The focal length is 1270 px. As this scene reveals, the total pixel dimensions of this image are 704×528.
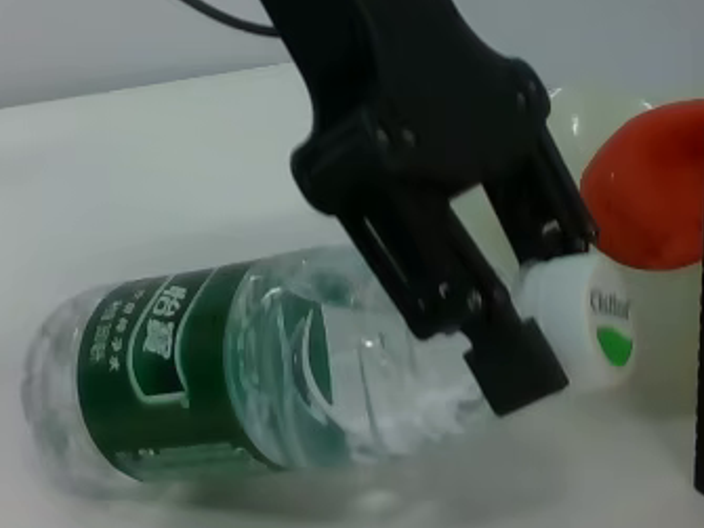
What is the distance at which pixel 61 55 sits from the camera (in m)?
0.872

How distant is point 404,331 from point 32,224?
0.353 m

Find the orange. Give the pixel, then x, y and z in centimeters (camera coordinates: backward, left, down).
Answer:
(663,184), at (-48.7, -12.0, -3.1)

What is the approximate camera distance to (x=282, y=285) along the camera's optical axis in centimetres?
33.0

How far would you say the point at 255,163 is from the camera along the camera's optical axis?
0.702 meters

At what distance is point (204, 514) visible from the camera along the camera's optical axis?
0.378 m

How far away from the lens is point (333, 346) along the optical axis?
32.0 cm

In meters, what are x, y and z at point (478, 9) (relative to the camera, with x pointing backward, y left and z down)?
(-0.859, -0.086, -0.174)

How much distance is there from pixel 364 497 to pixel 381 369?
76 mm

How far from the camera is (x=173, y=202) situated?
0.646 m

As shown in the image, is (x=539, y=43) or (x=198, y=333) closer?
(x=198, y=333)

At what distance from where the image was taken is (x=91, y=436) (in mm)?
358

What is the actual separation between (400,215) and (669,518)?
13.6 cm

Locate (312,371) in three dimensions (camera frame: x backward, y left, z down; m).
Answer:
(-0.321, 0.010, 0.027)

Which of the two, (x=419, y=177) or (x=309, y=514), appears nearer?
(x=419, y=177)

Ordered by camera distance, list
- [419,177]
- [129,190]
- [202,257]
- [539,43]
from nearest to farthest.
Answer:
[419,177], [202,257], [129,190], [539,43]

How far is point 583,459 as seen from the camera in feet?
1.292

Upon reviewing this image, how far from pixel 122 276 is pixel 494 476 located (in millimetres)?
227
